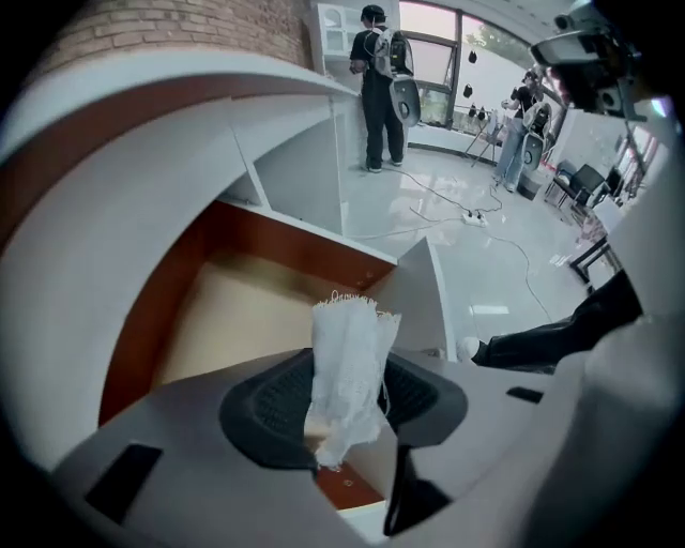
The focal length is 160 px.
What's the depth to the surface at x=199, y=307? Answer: 17.0 cm
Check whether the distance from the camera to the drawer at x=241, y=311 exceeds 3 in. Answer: yes
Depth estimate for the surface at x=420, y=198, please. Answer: 123.6 cm
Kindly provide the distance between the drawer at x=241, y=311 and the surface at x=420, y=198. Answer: 148.1 cm
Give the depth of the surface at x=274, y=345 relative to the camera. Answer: 18.7 cm
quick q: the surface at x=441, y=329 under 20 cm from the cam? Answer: yes
